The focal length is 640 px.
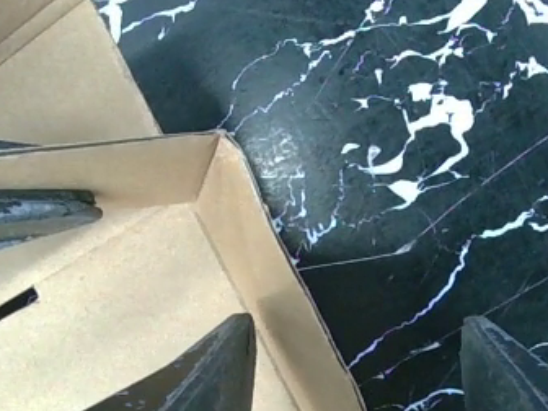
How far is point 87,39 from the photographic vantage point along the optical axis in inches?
8.13

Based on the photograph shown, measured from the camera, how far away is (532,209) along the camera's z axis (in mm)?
199

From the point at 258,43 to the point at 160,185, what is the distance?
0.311ft

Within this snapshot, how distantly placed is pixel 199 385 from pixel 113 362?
0.125 m

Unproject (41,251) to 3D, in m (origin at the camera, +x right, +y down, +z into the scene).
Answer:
(-0.075, 0.016, 0.221)

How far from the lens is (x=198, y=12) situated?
0.781 feet

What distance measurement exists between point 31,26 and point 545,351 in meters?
0.187

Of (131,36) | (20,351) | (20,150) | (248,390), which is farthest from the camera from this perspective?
(131,36)

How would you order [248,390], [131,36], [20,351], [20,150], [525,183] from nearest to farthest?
[20,150] < [248,390] < [525,183] < [20,351] < [131,36]

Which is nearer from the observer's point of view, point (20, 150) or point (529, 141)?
point (20, 150)

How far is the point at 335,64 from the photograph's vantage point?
0.222m

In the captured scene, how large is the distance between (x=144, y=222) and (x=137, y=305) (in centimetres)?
2.7

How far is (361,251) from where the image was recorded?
0.212m

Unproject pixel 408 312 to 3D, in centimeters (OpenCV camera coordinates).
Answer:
(4.4, 3.5, 20.6)

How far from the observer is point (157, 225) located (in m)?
0.216

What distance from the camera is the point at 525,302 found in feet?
0.643

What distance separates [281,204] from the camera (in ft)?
0.726

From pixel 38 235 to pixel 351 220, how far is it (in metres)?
0.102

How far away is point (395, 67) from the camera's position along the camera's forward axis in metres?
0.217

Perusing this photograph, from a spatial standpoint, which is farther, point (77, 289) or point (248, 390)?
point (77, 289)

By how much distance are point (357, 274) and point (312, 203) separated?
29 millimetres

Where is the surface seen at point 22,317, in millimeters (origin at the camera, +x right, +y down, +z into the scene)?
(-83, 38, 223)
